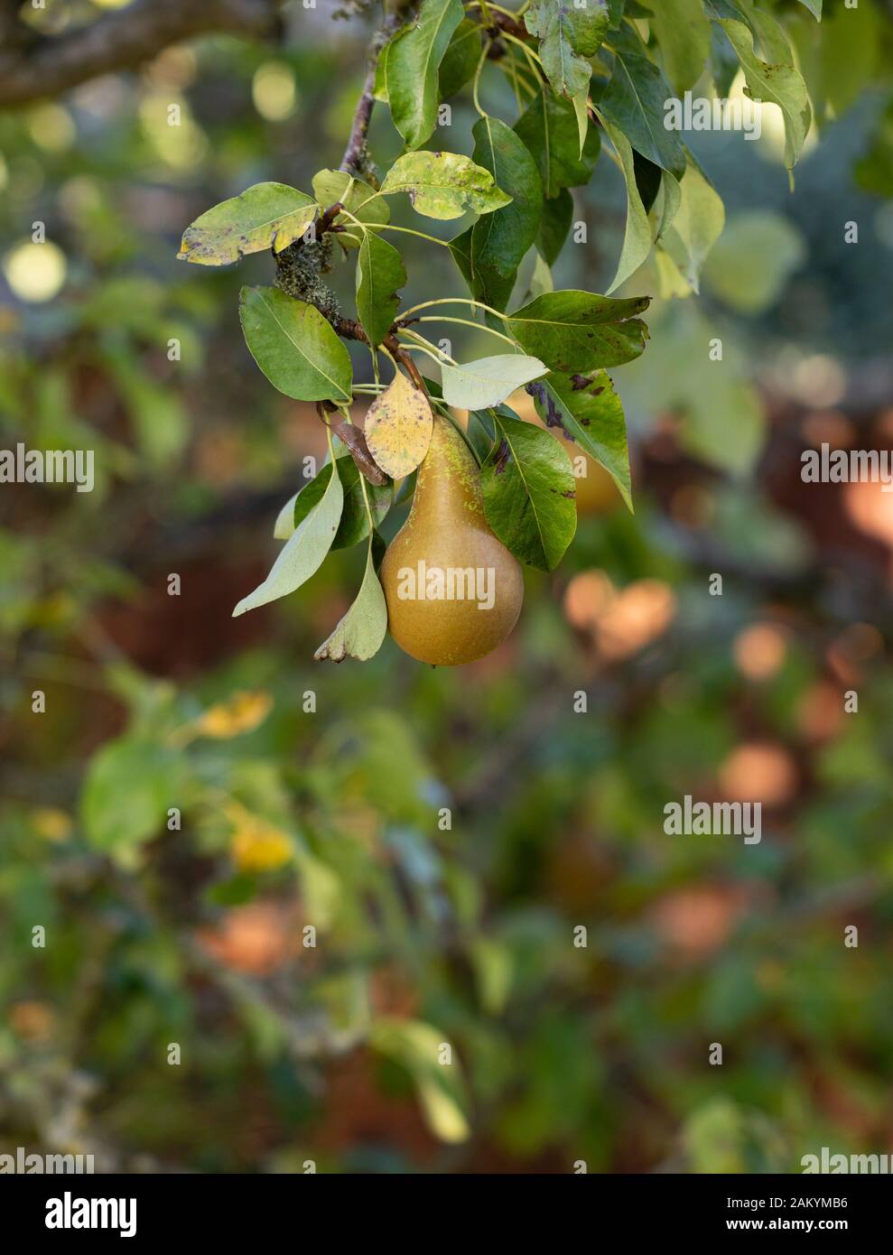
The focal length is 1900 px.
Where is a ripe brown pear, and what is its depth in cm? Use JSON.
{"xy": [449, 562], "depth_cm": 84.5}
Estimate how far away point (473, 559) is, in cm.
85.2
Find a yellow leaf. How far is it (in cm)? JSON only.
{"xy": [399, 427], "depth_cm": 82.0}
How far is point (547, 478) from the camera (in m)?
0.836
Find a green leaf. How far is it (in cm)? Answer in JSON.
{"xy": [508, 222], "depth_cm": 87.3}
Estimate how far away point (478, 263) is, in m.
0.871
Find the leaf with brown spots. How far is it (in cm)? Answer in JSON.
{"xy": [248, 225], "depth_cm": 82.0}
